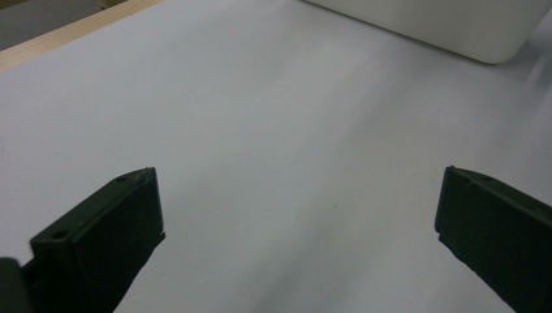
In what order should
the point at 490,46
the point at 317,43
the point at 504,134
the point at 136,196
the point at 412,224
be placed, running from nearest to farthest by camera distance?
the point at 136,196 → the point at 412,224 → the point at 504,134 → the point at 490,46 → the point at 317,43

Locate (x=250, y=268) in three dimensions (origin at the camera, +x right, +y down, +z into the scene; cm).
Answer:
(-1.5, 6.6, 16.7)

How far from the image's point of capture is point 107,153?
223mm

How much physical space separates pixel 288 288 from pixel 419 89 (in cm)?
21.2

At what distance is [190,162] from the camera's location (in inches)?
8.52

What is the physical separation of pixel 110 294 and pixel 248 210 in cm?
12.7

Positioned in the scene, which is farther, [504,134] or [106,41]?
[106,41]

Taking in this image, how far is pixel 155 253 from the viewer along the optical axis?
0.568 ft

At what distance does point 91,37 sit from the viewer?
33.2 cm

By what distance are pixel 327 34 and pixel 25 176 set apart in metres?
0.313

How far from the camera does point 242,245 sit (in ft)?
0.577

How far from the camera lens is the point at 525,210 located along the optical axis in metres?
0.065

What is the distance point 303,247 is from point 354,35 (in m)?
0.253

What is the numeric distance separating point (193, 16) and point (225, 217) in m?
0.288

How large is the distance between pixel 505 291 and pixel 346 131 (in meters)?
0.170

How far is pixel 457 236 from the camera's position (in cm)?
8.4

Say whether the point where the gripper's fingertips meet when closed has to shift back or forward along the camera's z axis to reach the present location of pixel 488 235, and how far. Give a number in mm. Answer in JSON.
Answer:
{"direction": "back", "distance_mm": 39}

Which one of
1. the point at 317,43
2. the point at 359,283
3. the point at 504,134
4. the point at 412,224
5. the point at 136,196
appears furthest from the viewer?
the point at 317,43

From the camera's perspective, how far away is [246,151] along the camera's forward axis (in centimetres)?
22.1

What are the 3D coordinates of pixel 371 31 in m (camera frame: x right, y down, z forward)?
(0.110, -0.143, 0.324)

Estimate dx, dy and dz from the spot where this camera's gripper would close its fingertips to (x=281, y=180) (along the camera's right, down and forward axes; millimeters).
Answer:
(-5, 10, 91)

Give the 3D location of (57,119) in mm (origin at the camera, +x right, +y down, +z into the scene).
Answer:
(-193, -33, 247)

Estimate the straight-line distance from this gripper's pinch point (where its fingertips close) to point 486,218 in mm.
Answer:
61

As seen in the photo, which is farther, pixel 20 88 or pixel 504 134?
pixel 20 88

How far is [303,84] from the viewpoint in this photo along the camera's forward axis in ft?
0.889

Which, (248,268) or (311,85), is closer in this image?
(248,268)

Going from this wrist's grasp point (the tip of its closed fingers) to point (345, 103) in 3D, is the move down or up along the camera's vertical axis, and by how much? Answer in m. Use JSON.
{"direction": "up", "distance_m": 0.055}
